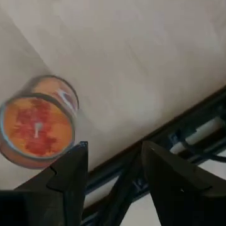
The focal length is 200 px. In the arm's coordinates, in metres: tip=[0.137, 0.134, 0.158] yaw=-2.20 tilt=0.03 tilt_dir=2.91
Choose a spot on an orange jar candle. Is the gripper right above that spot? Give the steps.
Orange jar candle: pixel (36, 130)
Going straight down, the gripper lands at: (101, 80)
Error right in the image ≈ -0.066 m
Error up in the image ≈ -0.030 m
Image right, in the arm's axes = (cos(yaw), sin(yaw)) = (cos(-2.20), sin(-2.20)) = (-0.589, -0.808)
Image up, in the arm's axes = (-sin(yaw), cos(yaw)) = (0.808, -0.589)
Move = error right × image right + error up × image up = -0.066 × (-0.589, -0.808) + (-0.030) × (0.808, -0.589) = (0.015, 0.071) m
Target = tip + move = (0.137, 0.134) + (0.015, 0.071) = (0.152, 0.205) m
Distance to move = √(0.015² + 0.071²) = 0.073 m
Lined up (within 0.02 m)? 0.073 ≥ 0.02, so no
